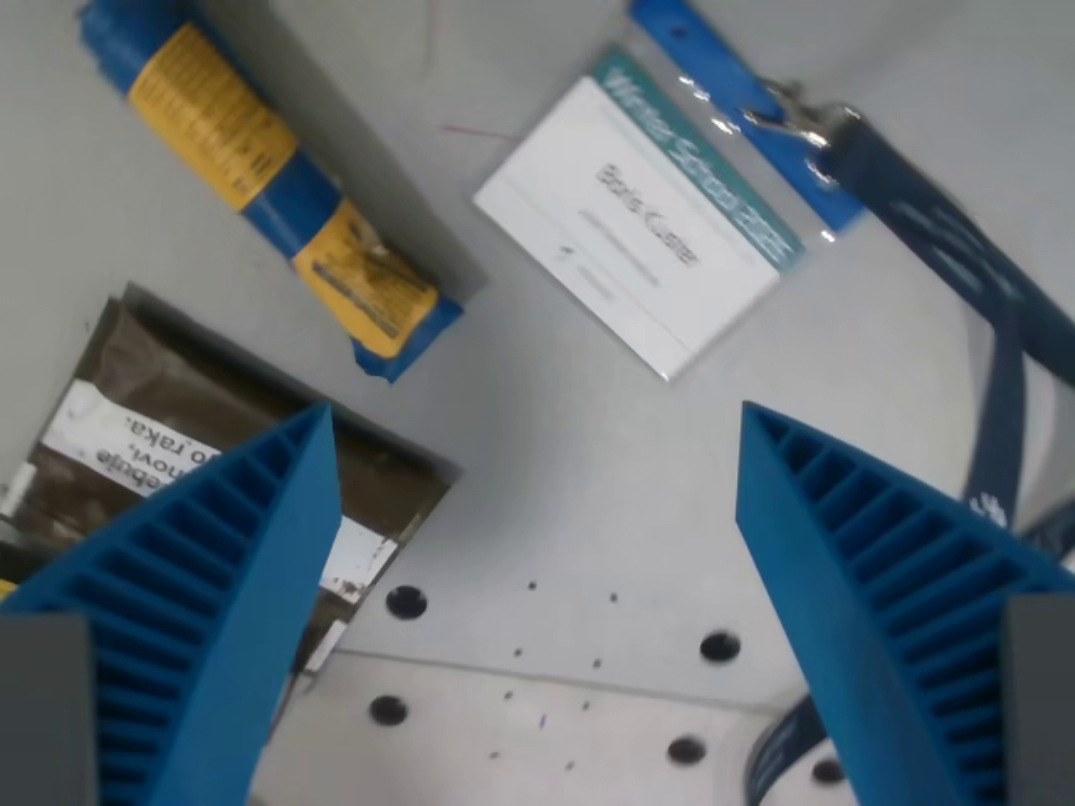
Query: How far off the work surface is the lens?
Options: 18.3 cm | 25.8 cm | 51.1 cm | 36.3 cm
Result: 36.3 cm
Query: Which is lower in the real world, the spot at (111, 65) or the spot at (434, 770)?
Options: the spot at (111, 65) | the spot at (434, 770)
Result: the spot at (434, 770)
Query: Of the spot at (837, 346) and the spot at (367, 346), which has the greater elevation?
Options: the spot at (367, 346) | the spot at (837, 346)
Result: the spot at (367, 346)
